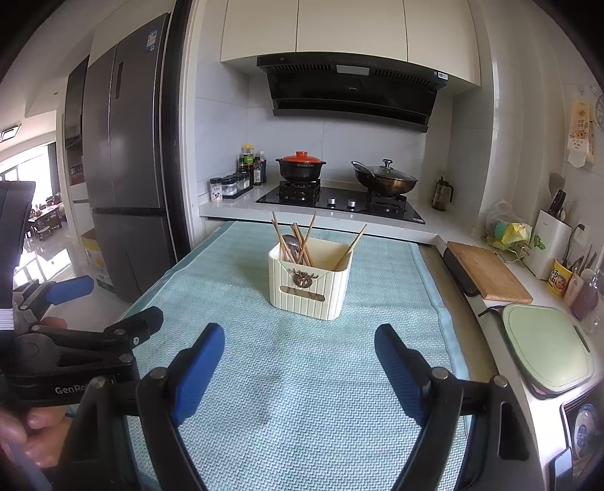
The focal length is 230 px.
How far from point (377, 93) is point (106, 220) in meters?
1.753

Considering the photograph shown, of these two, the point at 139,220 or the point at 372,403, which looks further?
the point at 139,220

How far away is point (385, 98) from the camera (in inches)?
36.12

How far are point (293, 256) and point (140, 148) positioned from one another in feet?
3.129

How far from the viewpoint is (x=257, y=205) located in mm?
965

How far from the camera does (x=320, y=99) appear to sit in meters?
1.009

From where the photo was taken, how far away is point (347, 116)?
107.3cm

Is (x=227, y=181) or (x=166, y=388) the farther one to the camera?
(x=227, y=181)

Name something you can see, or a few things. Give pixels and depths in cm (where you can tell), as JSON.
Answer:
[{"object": "red-lidded pot", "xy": [300, 168], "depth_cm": 103.4}, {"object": "green board", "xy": [547, 340]}, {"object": "wooden cutting board", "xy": [487, 270], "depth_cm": 52.5}, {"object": "wok", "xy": [385, 181], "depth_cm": 92.4}, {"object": "fridge", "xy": [125, 170], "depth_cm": 89.9}]

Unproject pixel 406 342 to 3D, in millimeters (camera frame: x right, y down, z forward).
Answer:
(225, 168, 428)

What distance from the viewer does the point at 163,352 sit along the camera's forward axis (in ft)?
1.224

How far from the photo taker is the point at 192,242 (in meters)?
0.999

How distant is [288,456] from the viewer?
0.236 metres

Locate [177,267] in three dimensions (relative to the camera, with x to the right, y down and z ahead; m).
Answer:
(-0.366, 0.018, 0.637)

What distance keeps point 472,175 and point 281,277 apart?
104.6cm

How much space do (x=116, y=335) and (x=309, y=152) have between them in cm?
140.0

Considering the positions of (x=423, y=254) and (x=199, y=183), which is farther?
(x=199, y=183)

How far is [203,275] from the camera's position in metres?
0.605
